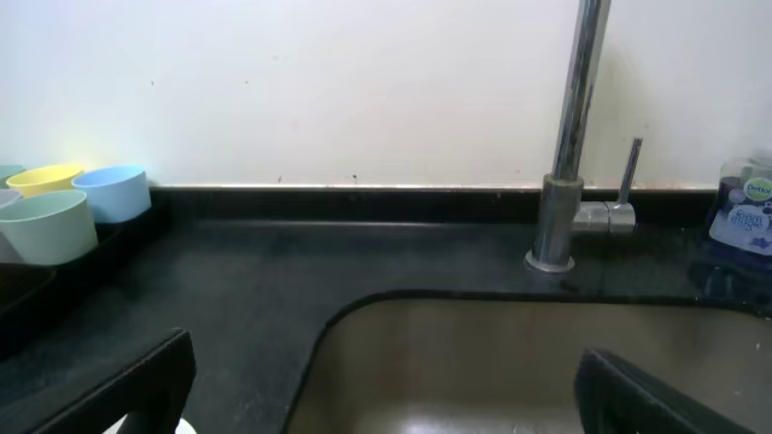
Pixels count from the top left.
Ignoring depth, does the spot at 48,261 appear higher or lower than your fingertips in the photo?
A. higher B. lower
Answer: A.
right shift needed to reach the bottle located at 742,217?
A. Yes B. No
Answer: A.
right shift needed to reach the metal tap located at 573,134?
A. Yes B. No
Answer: A.
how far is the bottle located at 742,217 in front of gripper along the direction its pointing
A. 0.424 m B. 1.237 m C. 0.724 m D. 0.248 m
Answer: D.
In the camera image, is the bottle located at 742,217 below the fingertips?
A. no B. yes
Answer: A.
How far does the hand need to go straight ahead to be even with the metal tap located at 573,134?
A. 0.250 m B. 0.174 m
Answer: A.
